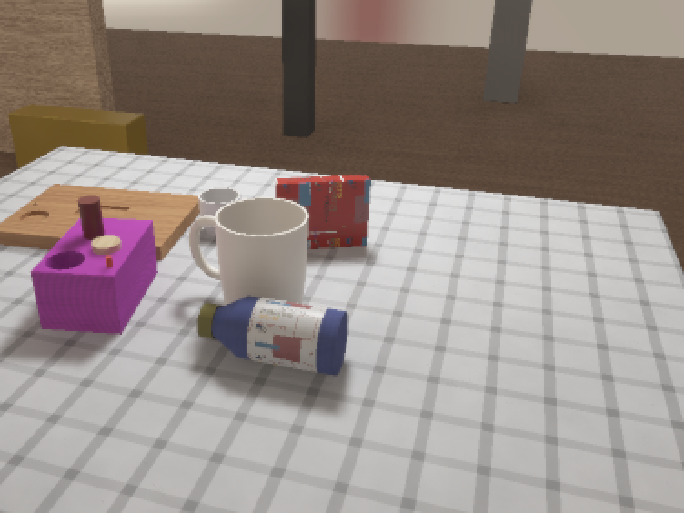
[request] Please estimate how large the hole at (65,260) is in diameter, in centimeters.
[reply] 4
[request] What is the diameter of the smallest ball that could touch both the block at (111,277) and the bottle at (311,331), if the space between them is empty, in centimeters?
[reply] 8
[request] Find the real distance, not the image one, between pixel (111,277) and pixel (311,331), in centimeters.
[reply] 18
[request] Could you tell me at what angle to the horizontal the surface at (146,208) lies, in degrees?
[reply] 0
